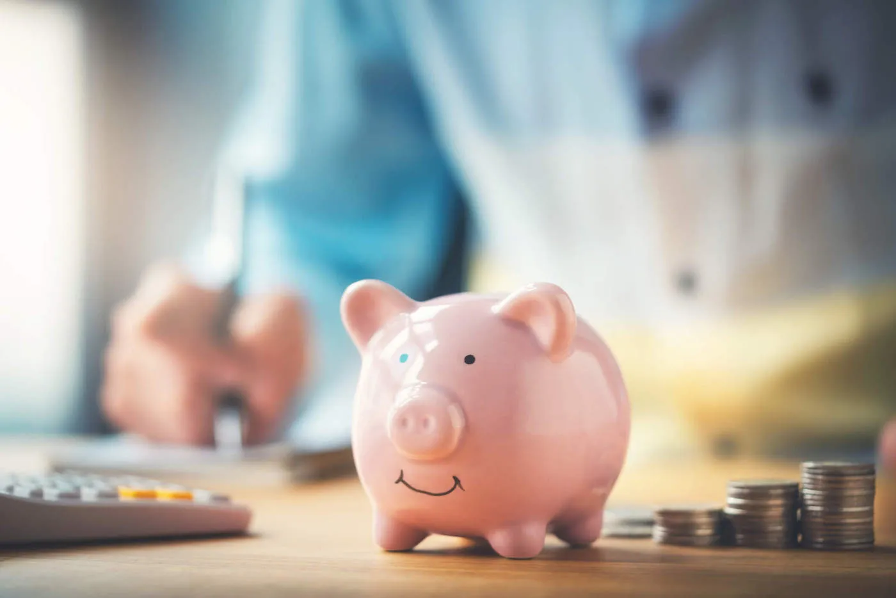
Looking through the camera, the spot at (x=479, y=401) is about 19 inches away.
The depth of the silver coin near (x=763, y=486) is 21 inches.
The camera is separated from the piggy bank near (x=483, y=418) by 19 inches.
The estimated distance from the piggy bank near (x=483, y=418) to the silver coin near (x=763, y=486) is 4 inches.
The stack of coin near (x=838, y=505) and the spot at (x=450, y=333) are 6 inches apart.
